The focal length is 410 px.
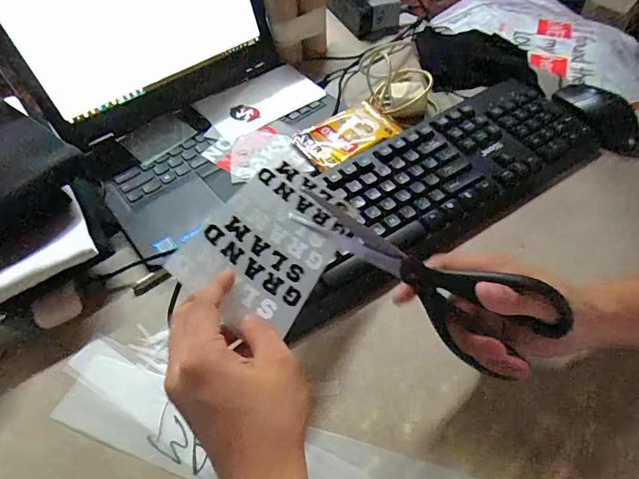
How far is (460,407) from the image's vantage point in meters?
0.32

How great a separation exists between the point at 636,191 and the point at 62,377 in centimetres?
59.1

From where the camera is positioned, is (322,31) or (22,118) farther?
(322,31)

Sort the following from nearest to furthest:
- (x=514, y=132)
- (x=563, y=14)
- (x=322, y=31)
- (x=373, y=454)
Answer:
(x=373, y=454) < (x=514, y=132) < (x=322, y=31) < (x=563, y=14)

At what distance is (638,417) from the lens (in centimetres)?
30.4

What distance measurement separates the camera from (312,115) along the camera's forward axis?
1.722ft

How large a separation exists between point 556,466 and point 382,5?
62.3 cm

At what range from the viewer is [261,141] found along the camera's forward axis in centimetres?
49.8

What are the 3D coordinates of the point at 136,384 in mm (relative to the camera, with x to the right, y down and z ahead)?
(-152, 121, 342)

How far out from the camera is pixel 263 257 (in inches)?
12.69

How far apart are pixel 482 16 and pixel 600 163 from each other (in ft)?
1.76

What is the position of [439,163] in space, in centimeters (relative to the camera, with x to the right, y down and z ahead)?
(12.9, -8.2, 44.3)

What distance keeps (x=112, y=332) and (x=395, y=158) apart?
33.0cm

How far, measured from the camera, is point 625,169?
0.46 m

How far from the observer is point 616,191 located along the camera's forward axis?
0.45m

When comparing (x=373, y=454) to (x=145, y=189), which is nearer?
(x=373, y=454)

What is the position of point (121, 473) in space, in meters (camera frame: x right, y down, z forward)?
(-0.144, 0.170, 0.299)

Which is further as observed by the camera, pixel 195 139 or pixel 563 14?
pixel 563 14

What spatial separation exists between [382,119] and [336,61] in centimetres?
16.9

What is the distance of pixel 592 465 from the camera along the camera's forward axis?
28.7 centimetres

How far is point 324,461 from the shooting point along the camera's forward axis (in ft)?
0.99

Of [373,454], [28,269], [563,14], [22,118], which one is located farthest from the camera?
[563,14]

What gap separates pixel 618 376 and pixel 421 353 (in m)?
0.15
